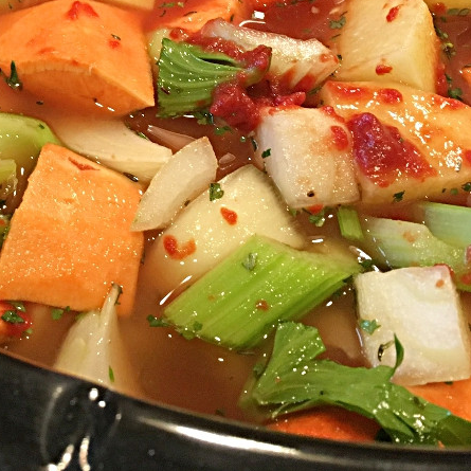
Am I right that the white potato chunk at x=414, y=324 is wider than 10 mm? yes
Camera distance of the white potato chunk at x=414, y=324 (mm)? 237
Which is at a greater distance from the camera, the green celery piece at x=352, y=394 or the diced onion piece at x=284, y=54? diced onion piece
